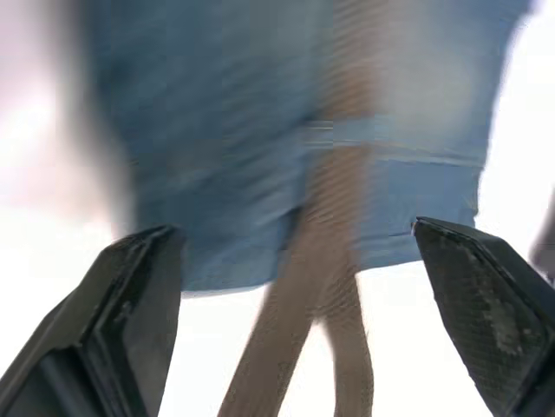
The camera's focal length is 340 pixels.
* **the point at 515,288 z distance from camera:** 60 mm.
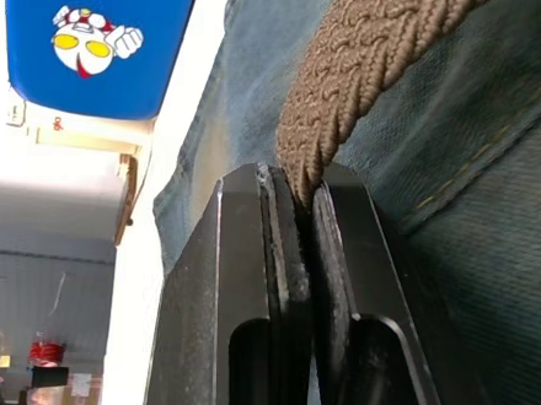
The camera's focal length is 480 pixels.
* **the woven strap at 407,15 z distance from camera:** 64 mm.
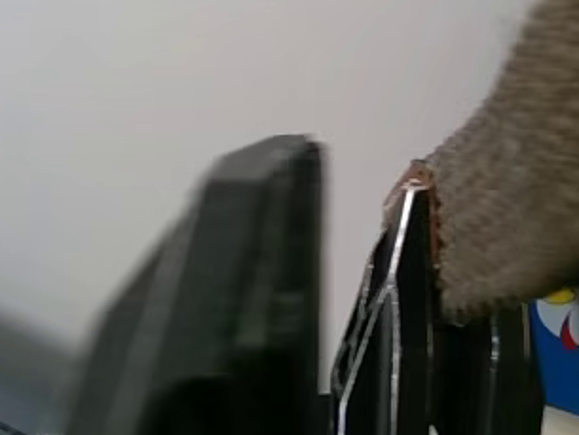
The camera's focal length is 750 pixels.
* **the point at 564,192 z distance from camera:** 64 mm.
